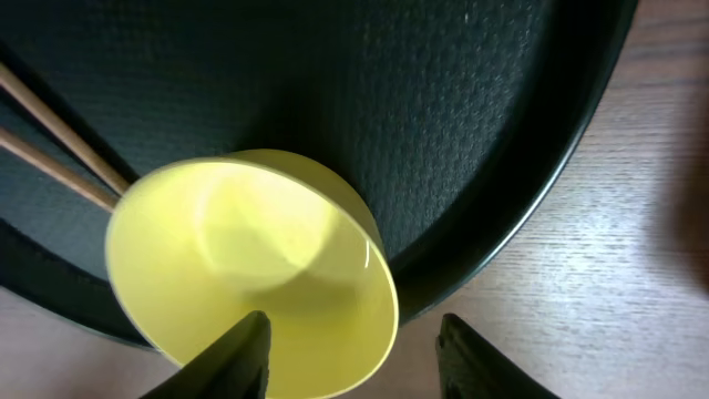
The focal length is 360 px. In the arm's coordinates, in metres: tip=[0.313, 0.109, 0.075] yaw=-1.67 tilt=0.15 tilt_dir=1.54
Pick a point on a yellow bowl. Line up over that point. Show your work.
Yellow bowl: at (242, 236)
Going straight down, the gripper lands at: (374, 221)
Offset right in the picture ≈ -0.068 m
Offset up in the picture ≈ -0.023 m
Picture right, in the arm's axes = (cos(yaw), sin(yaw)) = (cos(-1.67), sin(-1.67)) = (-0.099, -0.995)
Picture up, in the arm's axes = (-sin(yaw), cos(yaw)) = (0.995, -0.099)
Move = offset right × picture right + offset up × picture up = -0.068 × (-0.099, -0.995) + (-0.023) × (0.995, -0.099) = (-0.016, 0.070) m
Goal = tip + move = (0.313, 0.109) + (-0.016, 0.070) = (0.297, 0.179) m
Length of the move = √((-0.016)² + 0.070²) = 0.072 m
Lined up before the move (within 0.02 m)? 0.072 ≥ 0.02, so no
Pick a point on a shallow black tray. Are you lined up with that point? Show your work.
Shallow black tray: at (429, 93)
Going straight down, the gripper lands at: (374, 221)
Offset right in the picture ≈ 0.018 m
Offset up in the picture ≈ 0.049 m
Picture right, in the arm's axes = (cos(yaw), sin(yaw)) = (cos(-1.67), sin(-1.67)) = (-0.099, -0.995)
Picture up, in the arm's axes = (-sin(yaw), cos(yaw)) = (0.995, -0.099)
Move = offset right × picture right + offset up × picture up = 0.018 × (-0.099, -0.995) + 0.049 × (0.995, -0.099) = (0.047, -0.023) m
Goal = tip + move = (0.313, 0.109) + (0.047, -0.023) = (0.360, 0.086) m
Length of the move = √(0.047² + (-0.023)²) = 0.052 m
Lined up (within 0.02 m)? 0.052 ≥ 0.02, so no
